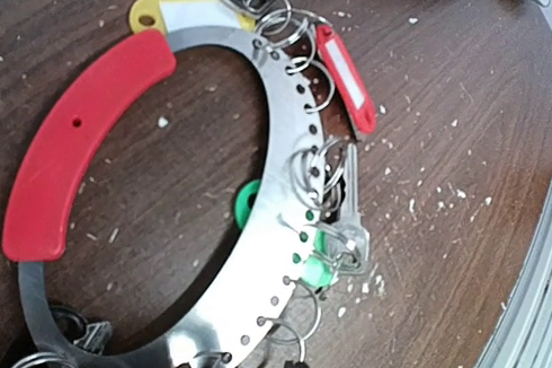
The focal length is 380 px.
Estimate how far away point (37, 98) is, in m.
0.103
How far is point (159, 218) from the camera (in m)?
0.113
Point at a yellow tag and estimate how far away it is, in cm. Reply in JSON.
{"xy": [167, 12], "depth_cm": 12.4}
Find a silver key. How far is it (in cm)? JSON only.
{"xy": [347, 247], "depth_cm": 13.9}
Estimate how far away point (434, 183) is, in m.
0.173
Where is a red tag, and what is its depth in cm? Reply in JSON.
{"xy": [332, 50], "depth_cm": 14.5}
